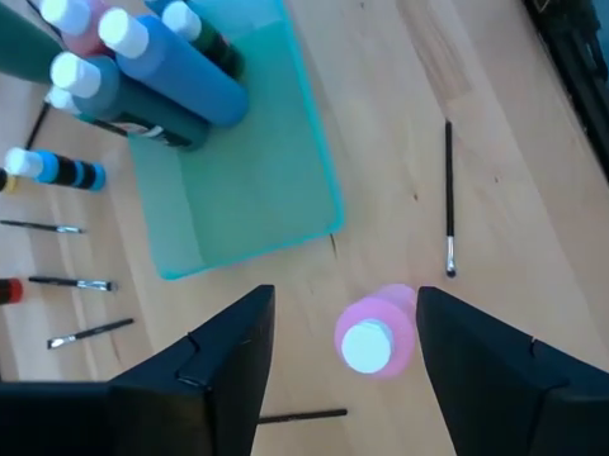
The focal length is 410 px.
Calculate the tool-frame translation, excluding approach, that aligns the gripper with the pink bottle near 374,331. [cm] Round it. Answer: right 3 centimetres and down 7 centimetres
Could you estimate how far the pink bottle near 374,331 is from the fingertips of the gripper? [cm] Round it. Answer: approximately 12 centimetres
